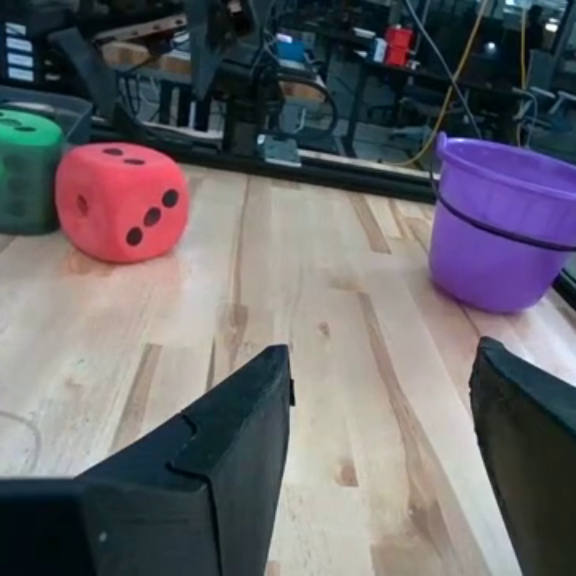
<question>After mirroring the image top-to-bottom, is the red die at pixel <122, 199> on the right or left side?
1: left
2: right</question>
<answer>1</answer>
<question>Would you be wrong to say the red die at pixel <122, 199> is in neither the centre nor the right of the picture?
1: yes
2: no</question>
<answer>2</answer>
